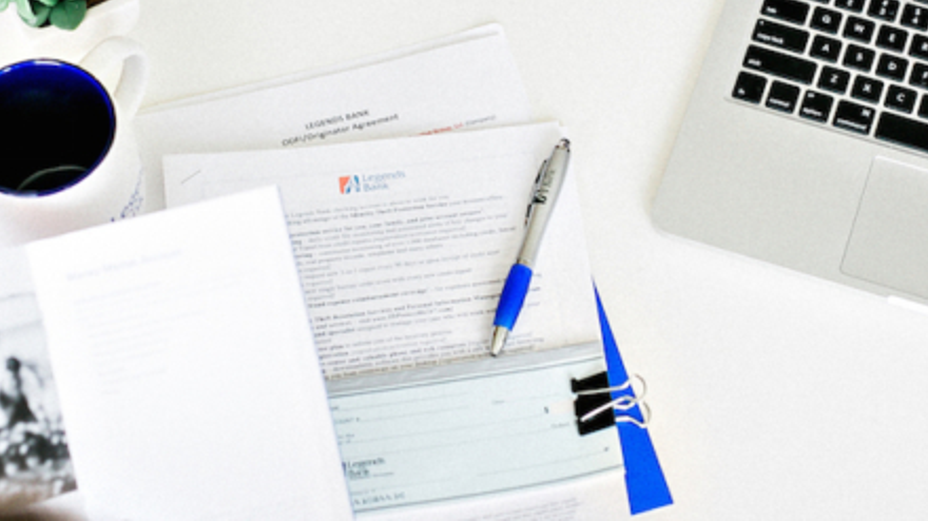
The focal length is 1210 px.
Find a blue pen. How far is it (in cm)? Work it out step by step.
Pixel: (530, 243)
Edges: (492, 355), (564, 140)
Apparent size = √((564 - 492)² + (355 - 140)²) = 227 px
Real size ≈ 11.9 cm
Distance from the camera = focal length × real size / apparent size = 1210 × 11.9 / 227 = 63.4 cm
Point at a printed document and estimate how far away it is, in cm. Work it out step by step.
Pixel: (414, 241)
Edges: (169, 186), (591, 283)
Apparent size = √((591 - 169)² + (283 - 186)²) = 433 px
Real size ≈ 22.9 cm
Distance from the camera = focal length × real size / apparent size = 1210 × 22.9 / 433 = 64.0 cm
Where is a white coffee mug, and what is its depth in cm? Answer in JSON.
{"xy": [53, 144], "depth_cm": 59.2}
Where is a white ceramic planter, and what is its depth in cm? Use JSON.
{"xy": [93, 22], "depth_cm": 67.9}
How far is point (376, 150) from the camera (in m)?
0.652
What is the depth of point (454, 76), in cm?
68.3
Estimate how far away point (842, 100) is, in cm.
67.0
